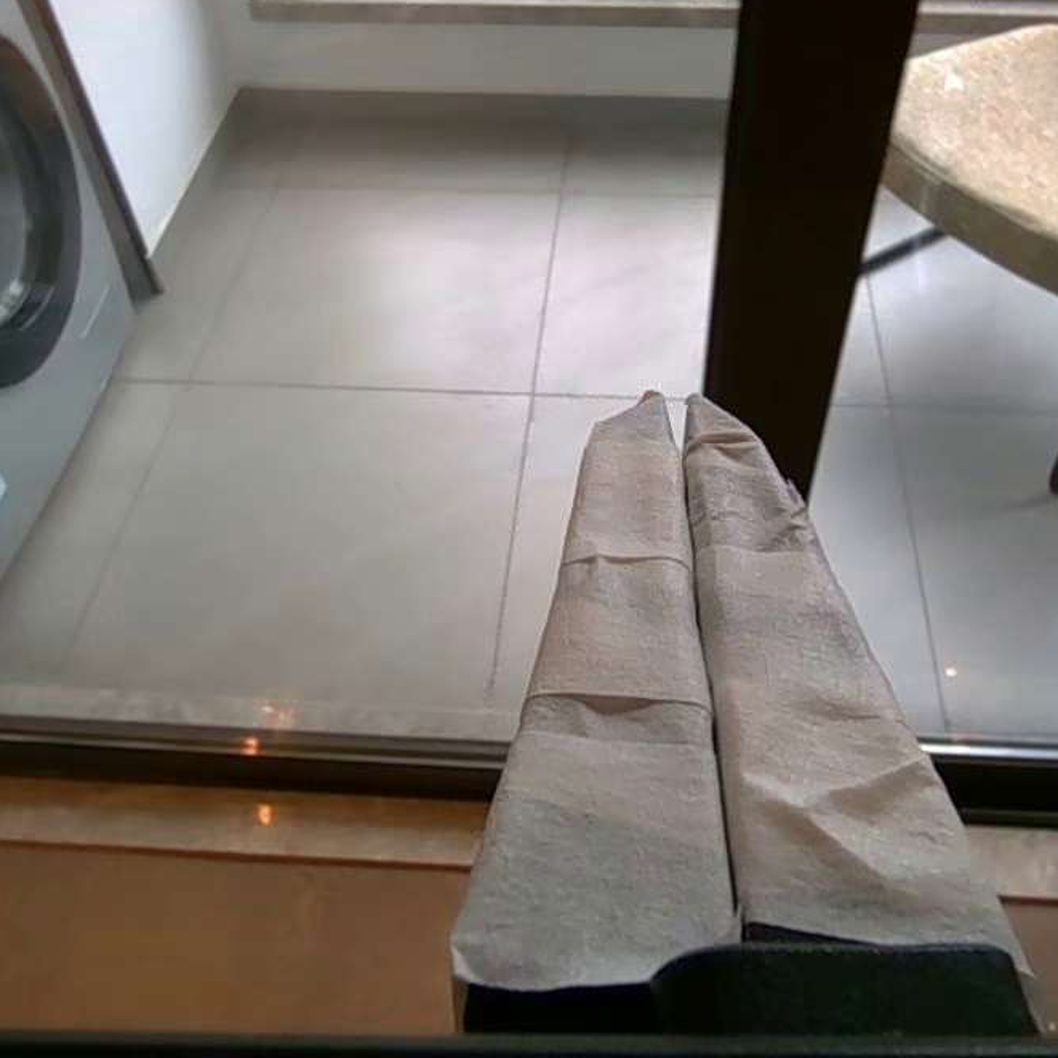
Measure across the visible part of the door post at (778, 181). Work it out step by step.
Actual size ≈ 9.3 cm
Edge pixels: (724, 170), (876, 202)
Size in the image = sqrt((876 - 724)^2 + (202 - 170)^2) = 155 px
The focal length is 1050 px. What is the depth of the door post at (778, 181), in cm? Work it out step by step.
Depth = focal length * actual size / size in the image = 1050 * 9.3 / 155 = 63.0 cm
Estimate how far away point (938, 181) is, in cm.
138.2
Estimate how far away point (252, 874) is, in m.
1.18
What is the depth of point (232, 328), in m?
1.72
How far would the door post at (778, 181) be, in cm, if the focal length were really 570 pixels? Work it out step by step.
Depth = focal length * actual size / size in the image = 570 * 9.3 / 155 = 34.2 cm
